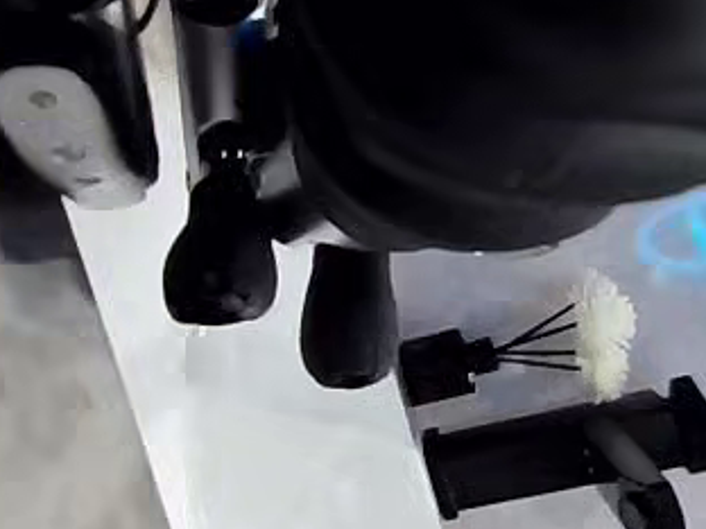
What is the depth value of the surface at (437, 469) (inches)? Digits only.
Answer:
17.0
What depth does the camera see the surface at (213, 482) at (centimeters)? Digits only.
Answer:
35.8
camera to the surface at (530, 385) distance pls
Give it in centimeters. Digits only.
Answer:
47.5
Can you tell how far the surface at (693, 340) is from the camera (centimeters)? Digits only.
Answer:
47.1
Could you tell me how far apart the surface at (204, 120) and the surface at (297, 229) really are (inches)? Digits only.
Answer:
1.4
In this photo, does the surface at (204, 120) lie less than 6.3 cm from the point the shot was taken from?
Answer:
No.
